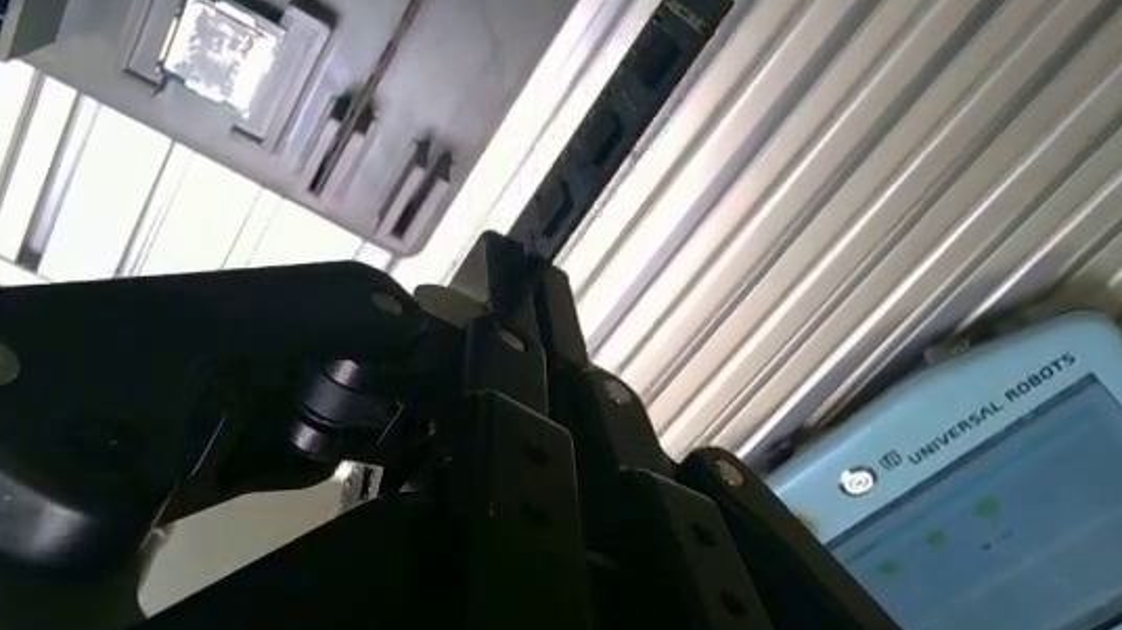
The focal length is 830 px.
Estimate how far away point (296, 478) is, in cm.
10.3
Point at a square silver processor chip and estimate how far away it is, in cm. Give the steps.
Pixel: (222, 45)
Opposite edges: (174, 27), (267, 74)
Size in pixels = √((267 − 174)² + (74 − 27)²) = 104 px
Real size ≈ 3.6 cm
Distance = focal length × real size / size in pixels = 830 × 3.6 / 104 = 28.7 cm
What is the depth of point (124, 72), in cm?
30.4
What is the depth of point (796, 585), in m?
0.10
